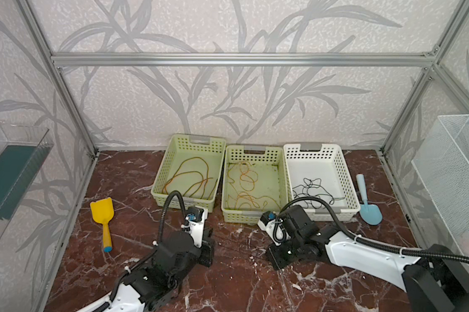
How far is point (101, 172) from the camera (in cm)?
116.7
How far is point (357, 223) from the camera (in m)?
1.02
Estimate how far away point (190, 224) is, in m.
0.69
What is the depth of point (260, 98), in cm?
111.1
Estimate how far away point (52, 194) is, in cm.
101.5
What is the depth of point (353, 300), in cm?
86.4
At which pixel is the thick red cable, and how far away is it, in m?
(164, 189), 1.096 m
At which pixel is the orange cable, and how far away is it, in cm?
(243, 178), 114.1 cm
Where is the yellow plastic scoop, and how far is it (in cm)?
(103, 210), 104.2 cm
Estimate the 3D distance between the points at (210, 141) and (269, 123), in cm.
24.2
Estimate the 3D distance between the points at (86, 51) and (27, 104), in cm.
24.2
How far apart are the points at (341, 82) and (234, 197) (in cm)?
54.1
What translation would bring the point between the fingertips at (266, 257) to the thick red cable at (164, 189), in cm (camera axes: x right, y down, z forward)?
-33.6, -19.0, 19.4
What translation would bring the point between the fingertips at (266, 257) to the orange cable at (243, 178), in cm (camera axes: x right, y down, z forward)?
-5.5, -22.9, 23.9
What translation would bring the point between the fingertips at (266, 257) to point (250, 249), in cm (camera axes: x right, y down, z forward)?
-4.4, -0.7, 6.4
